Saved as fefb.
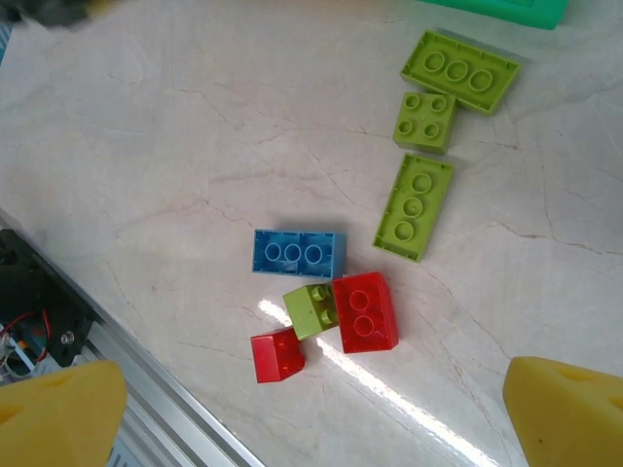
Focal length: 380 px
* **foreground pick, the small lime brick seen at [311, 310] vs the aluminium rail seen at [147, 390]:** The small lime brick
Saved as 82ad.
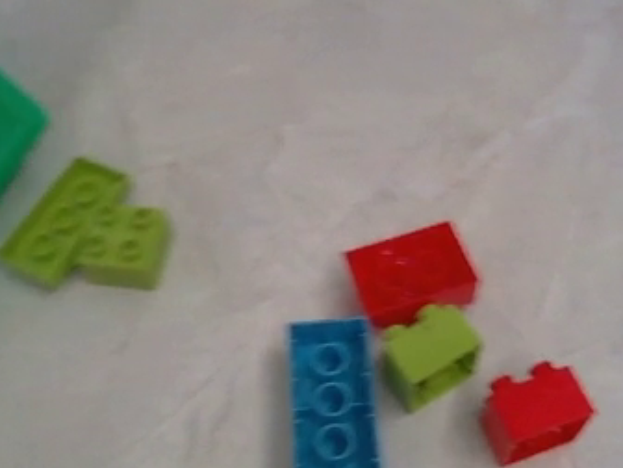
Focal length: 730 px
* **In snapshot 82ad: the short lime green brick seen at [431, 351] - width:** 0.039 m
